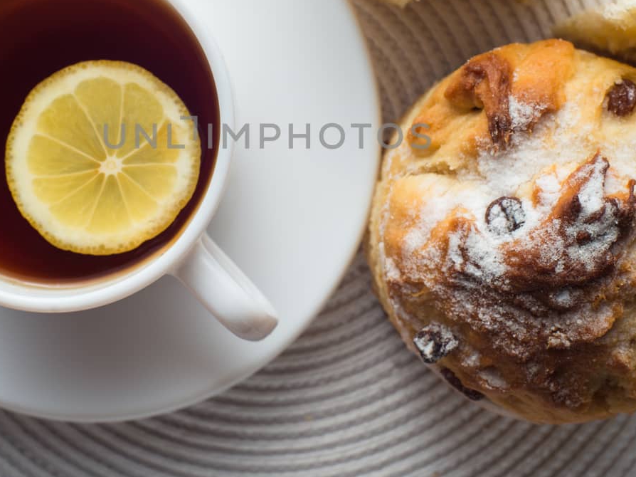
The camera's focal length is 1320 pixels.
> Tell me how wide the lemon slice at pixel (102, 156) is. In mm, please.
49 mm.
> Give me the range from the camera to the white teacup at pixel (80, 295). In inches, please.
12 in.
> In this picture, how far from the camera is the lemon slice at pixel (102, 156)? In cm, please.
33 cm.
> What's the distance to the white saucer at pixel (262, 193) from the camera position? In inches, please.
14 in.
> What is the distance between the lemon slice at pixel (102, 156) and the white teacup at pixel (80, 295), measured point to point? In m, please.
0.04 m.
